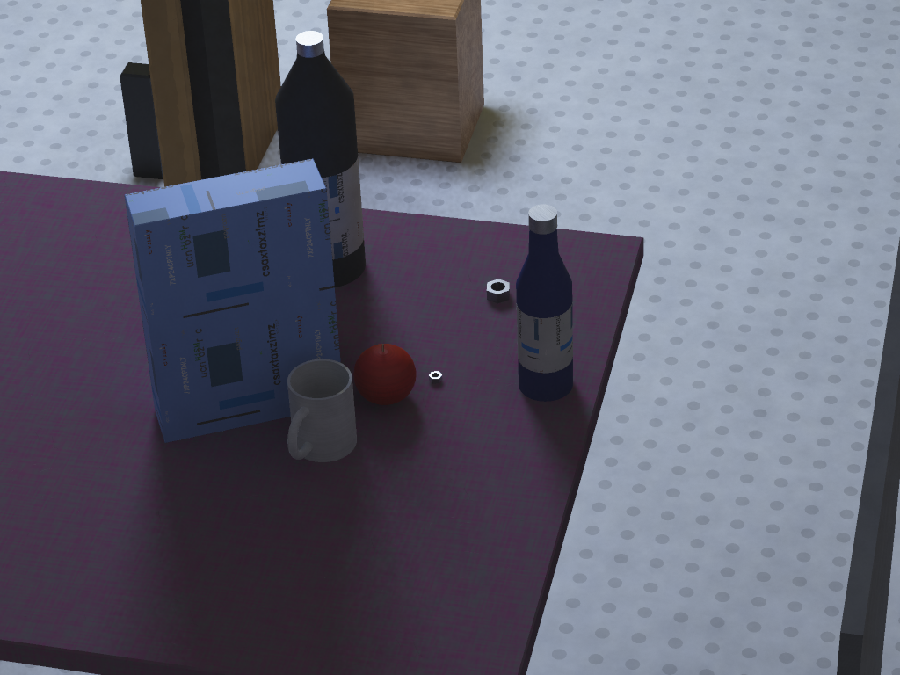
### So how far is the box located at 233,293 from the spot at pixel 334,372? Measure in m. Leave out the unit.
0.15

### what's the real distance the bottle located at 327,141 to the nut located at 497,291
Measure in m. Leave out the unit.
0.27

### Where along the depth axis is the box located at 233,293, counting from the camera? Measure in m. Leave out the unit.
2.63

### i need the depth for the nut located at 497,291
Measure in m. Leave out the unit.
2.89

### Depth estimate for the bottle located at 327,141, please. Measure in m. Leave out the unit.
2.80

